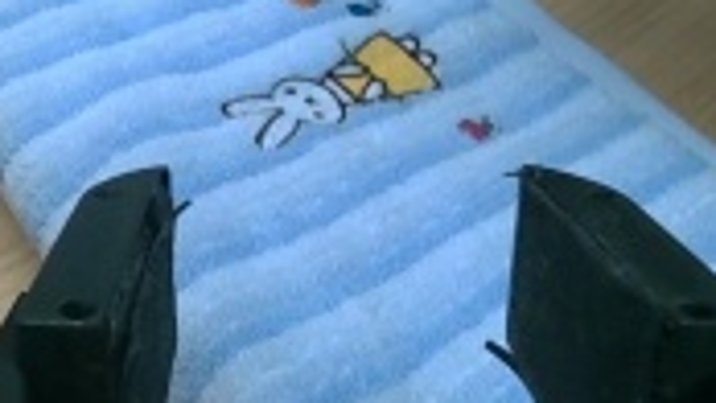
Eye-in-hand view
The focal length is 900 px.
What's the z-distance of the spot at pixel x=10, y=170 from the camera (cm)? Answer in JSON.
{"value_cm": 19.0}
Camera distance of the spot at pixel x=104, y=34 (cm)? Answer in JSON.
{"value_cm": 21.6}
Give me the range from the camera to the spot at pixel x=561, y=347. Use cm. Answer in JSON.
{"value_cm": 9.3}
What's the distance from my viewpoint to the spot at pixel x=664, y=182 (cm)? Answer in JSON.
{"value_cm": 21.8}
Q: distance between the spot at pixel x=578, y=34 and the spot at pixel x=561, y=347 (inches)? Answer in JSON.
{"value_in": 7.6}
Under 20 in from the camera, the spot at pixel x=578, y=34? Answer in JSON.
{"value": true}
